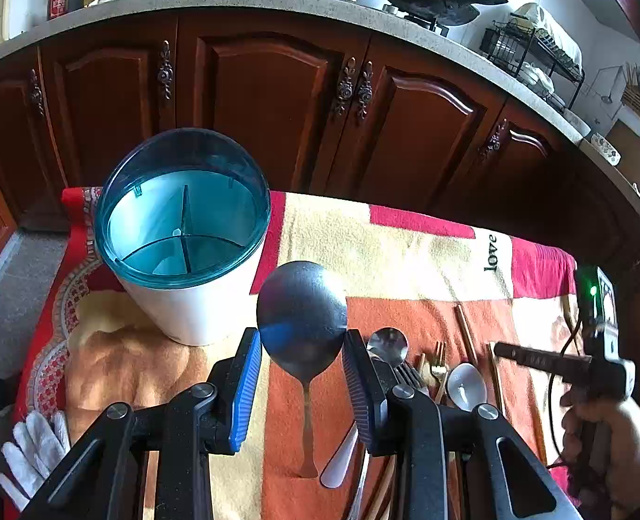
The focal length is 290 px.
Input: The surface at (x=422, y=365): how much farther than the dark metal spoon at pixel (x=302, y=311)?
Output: 15.6 centimeters
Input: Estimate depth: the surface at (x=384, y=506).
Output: 17.1 centimeters
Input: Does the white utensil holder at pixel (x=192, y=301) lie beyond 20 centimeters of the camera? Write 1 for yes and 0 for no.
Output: 0
